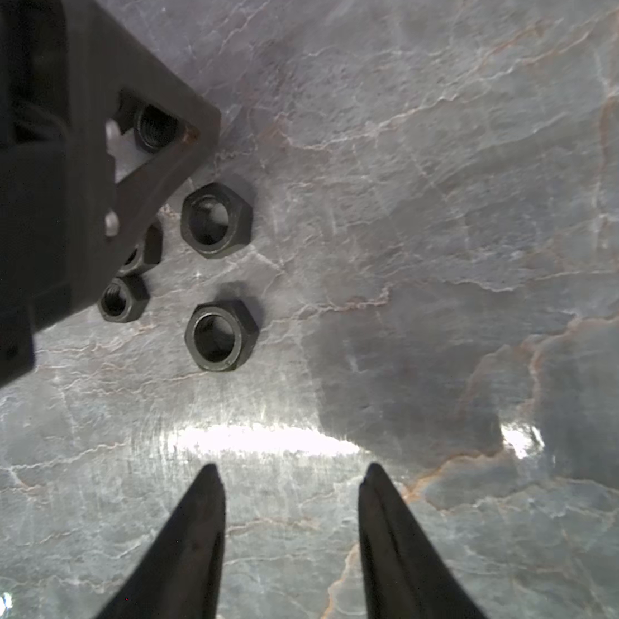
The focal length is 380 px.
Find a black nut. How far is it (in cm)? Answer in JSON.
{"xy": [215, 212], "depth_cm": 14.7}
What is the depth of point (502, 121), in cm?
12.2
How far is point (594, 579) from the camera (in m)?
0.119
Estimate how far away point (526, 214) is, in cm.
12.1
